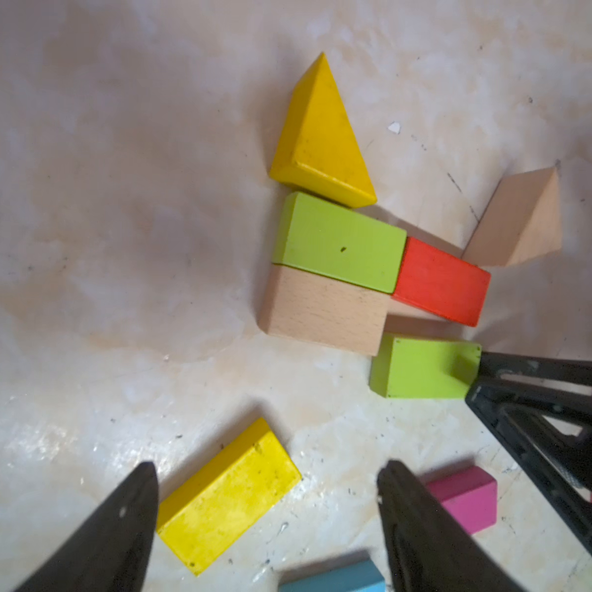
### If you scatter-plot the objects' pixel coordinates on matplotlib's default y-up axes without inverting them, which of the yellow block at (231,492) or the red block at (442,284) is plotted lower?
the red block

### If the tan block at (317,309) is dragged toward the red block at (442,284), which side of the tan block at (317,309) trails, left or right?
left

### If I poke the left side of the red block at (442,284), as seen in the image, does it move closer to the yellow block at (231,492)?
no

